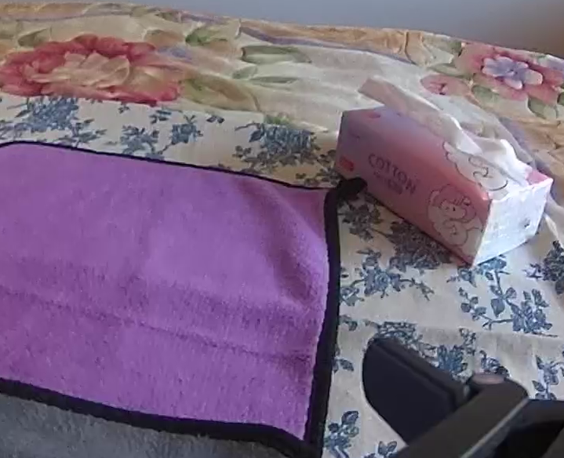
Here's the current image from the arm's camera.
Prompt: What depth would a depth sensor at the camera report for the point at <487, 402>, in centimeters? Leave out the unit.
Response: 8.6

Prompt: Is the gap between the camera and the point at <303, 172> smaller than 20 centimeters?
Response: No

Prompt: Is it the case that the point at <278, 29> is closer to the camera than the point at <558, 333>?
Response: No

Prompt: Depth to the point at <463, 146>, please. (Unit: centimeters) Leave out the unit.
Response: 37.5

